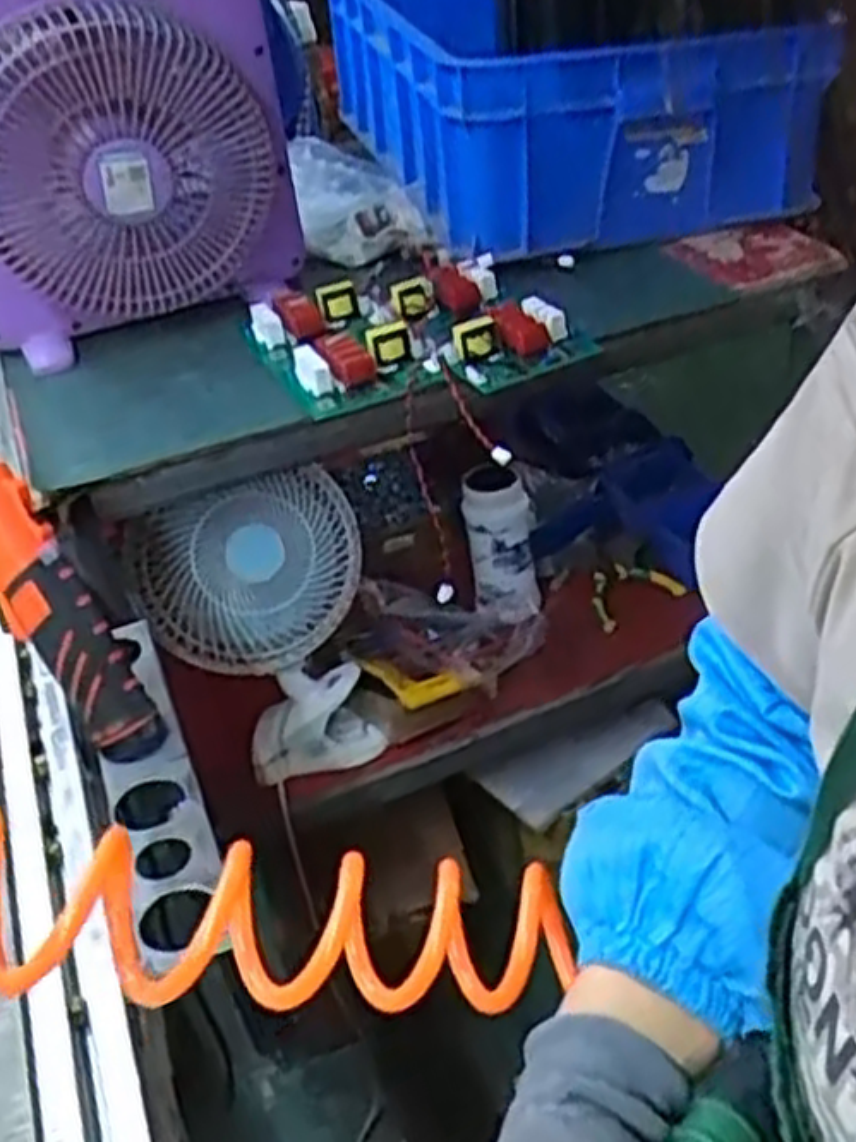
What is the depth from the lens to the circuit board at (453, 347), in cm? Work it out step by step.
Opposite edges: (260, 360), (564, 312)
True span across the line of sight ≈ 27.6 cm
Span in the image = √((564 - 260)² + (360 - 312)²) = 308 px
Focal length ≈ 1130 px
Depth = focal length × true span / span in the image = 1130 × 27.6 / 308 = 101.3 cm
